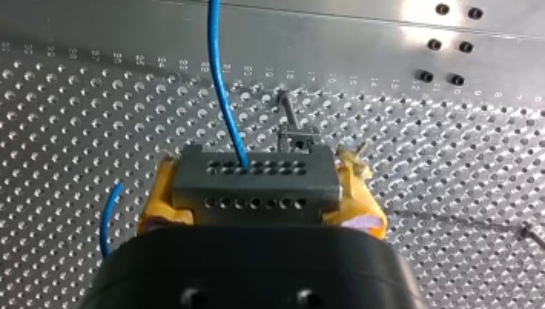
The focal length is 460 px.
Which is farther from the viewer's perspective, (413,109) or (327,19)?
(413,109)

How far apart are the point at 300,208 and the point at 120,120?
0.356 m

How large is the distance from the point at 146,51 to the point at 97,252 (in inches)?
8.99

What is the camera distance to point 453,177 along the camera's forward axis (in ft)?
1.580

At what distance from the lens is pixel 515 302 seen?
0.548m

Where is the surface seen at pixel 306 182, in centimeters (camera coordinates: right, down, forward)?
(0.9, 0.7, 12.1)

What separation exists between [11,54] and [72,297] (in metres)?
0.274

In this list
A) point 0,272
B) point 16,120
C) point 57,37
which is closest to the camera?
point 57,37

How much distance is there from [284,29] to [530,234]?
13.52 inches

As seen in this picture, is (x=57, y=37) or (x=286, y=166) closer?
(x=286, y=166)

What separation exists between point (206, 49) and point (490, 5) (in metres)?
0.257

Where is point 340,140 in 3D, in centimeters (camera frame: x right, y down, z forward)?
(6.7, -1.4, 46.0)

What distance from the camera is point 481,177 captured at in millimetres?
483

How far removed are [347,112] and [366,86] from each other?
3.0 centimetres

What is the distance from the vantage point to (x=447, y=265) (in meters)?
0.523

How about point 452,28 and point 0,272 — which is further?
point 0,272

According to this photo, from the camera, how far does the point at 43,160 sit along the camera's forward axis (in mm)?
451

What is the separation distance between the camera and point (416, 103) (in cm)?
44.9

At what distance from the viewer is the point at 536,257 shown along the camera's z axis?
525mm

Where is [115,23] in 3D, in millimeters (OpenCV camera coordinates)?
(-140, -116, 405)

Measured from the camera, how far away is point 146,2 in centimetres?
39.9

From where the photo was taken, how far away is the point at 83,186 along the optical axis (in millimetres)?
464

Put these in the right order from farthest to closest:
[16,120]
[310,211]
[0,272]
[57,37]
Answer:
[0,272] → [16,120] → [57,37] → [310,211]
